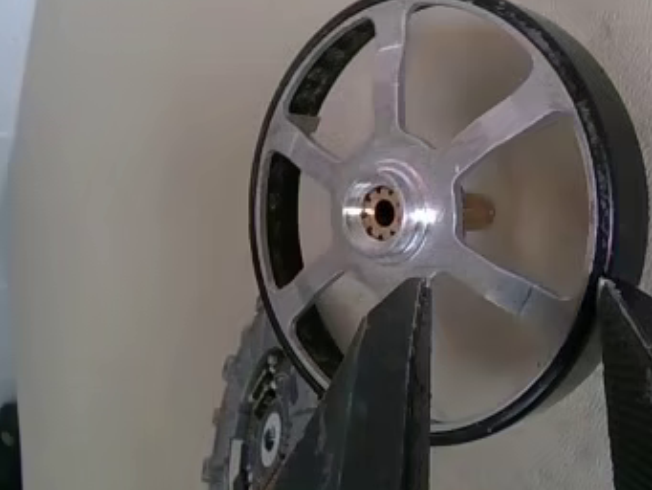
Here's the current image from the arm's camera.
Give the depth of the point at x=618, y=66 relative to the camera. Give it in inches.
roughly 4.7 inches

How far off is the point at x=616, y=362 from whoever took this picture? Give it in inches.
roughly 3.4 inches

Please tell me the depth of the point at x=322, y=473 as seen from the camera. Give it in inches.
roughly 2.8 inches

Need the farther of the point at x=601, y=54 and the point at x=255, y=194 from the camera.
the point at x=255, y=194

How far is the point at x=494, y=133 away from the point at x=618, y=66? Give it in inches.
roughly 1.1 inches

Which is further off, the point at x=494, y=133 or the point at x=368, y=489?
the point at x=494, y=133

